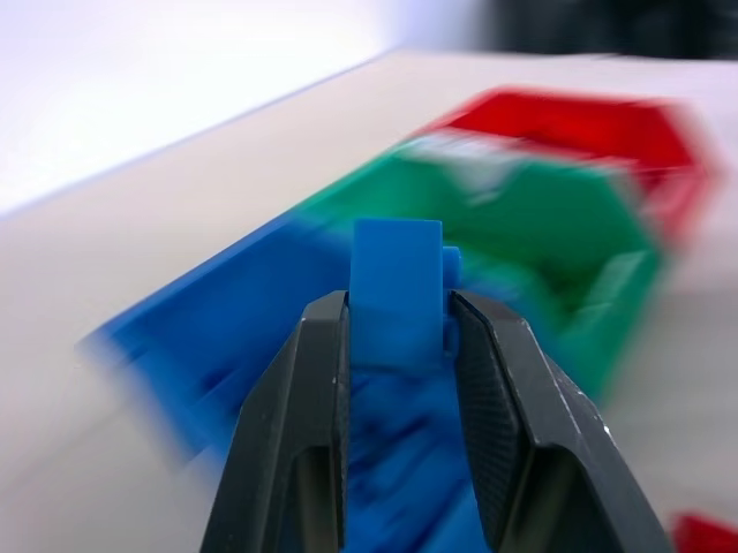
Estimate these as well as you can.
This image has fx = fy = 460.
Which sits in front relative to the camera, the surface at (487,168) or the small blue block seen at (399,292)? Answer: small blue block seen at (399,292)
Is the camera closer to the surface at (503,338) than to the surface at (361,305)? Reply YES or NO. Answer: YES
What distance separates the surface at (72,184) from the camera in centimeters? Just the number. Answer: 54.4
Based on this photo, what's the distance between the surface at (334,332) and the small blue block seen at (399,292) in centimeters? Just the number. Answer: 2.1
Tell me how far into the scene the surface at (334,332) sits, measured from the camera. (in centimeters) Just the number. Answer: 7.6
